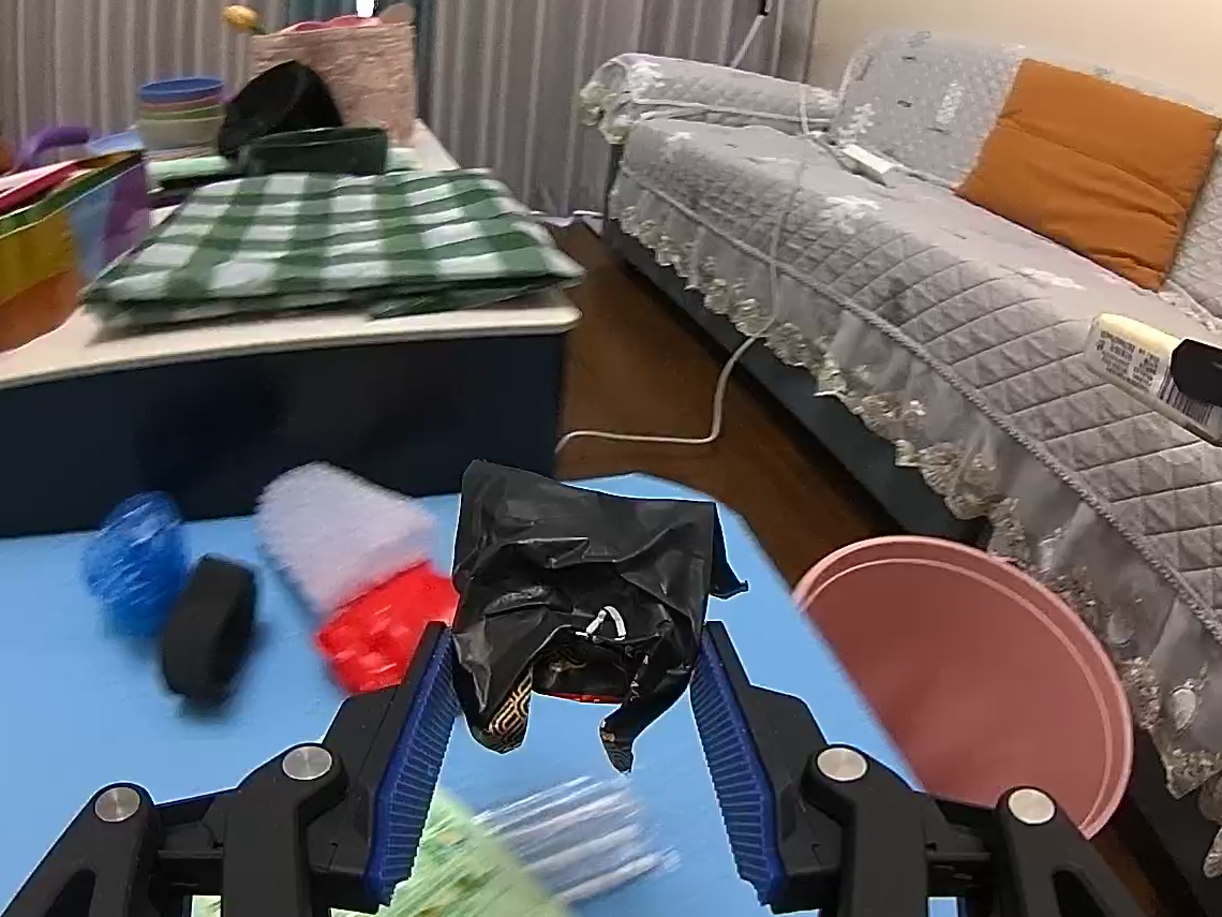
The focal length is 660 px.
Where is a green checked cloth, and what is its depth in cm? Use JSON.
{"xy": [402, 240], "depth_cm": 36.0}
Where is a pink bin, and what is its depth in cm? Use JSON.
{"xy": [980, 671], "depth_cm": 42.0}
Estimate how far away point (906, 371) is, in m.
0.744
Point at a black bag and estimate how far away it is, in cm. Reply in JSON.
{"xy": [586, 594], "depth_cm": 11.7}
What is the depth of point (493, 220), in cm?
38.4
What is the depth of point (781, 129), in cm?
160.1
